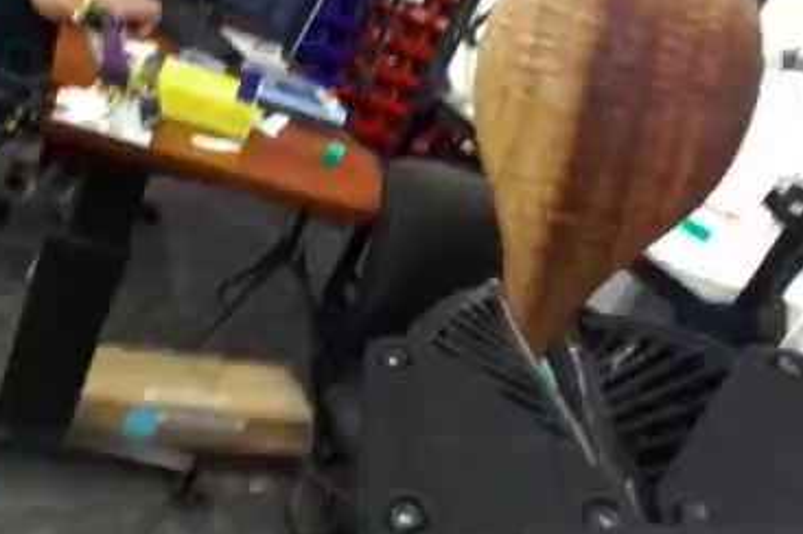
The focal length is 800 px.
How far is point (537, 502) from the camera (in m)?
0.123
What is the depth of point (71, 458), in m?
1.672
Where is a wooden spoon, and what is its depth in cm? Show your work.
Pixel: (611, 117)
Endpoints: (489, 15), (687, 213)
Apparent size = √((687 - 489)² + (213 - 15)²) = 280 px
Actual size ≈ 6.1 cm
Distance from the camera = focal length × actual size / apparent size = 800 × 6.1 / 280 = 17.4 cm
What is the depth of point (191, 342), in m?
2.225
